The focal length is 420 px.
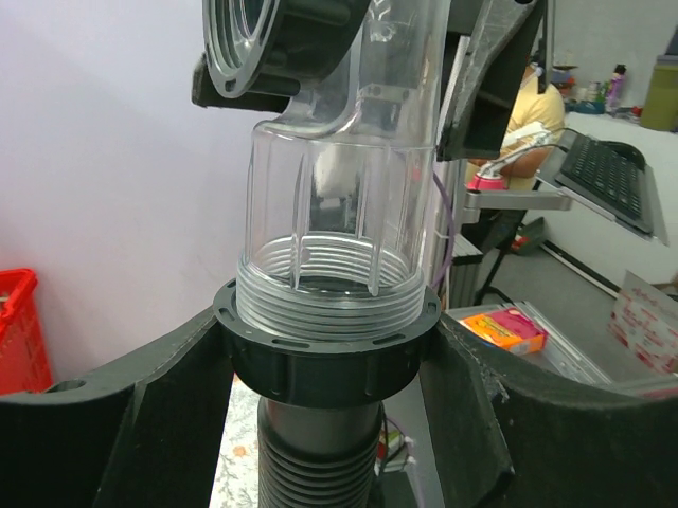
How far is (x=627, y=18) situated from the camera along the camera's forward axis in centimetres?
244.8

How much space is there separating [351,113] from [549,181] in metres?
0.60

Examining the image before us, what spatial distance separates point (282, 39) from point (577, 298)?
2.64 meters

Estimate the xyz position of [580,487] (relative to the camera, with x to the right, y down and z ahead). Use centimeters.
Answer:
(3.4, 3.1, 5.5)

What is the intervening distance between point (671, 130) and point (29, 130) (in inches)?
101.37

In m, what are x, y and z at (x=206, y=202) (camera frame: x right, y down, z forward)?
(-0.215, -0.095, 0.717)

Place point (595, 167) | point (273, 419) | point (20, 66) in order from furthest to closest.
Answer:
point (595, 167) > point (20, 66) > point (273, 419)

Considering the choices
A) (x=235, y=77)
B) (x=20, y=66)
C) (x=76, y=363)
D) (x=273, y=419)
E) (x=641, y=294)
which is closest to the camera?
(x=235, y=77)

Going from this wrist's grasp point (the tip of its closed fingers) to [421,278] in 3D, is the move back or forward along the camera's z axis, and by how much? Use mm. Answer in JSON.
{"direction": "back", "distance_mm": 37}

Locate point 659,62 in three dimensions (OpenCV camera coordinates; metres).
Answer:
(1.656, -0.982, 2.070)

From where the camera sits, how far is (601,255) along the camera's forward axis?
7.816 ft

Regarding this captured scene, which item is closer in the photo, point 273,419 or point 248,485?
point 273,419

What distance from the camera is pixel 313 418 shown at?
0.11m

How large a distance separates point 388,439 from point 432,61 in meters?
0.67

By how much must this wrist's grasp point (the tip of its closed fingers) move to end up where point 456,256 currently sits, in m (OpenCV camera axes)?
(0.343, -0.021, 0.983)

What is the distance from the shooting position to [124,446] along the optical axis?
0.217ft

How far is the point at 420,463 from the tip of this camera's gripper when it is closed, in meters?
0.59

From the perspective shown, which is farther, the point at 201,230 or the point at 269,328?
the point at 201,230

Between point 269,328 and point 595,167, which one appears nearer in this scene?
point 269,328

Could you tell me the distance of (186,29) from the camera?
1.958 feet

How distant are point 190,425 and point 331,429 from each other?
0.126 feet

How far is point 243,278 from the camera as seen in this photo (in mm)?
109

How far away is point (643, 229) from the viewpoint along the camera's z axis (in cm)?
55.3

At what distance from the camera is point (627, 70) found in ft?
8.05

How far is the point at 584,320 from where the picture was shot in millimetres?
2133

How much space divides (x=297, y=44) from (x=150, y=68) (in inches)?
24.90

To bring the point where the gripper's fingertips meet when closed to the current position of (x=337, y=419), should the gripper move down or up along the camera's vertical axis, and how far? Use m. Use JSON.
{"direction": "down", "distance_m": 0.026}
